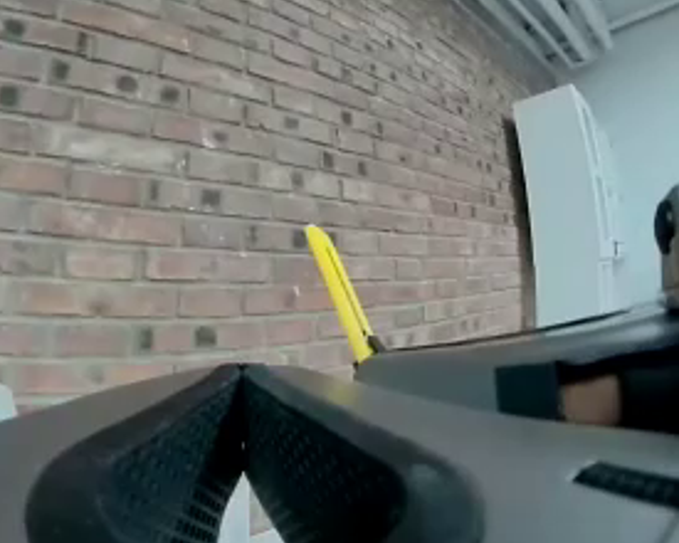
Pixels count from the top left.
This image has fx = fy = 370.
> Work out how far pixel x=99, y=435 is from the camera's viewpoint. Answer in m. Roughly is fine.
I'd estimate 0.06 meters.
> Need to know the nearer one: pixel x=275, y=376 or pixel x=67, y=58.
Pixel x=275, y=376, I think.
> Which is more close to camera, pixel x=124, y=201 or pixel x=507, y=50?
That's pixel x=124, y=201.
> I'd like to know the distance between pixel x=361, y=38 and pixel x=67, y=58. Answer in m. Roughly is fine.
Close to 0.76 meters.
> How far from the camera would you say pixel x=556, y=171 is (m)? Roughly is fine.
It's roughly 1.38 meters from the lens.
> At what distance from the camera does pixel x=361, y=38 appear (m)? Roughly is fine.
Maybe 0.90 meters.
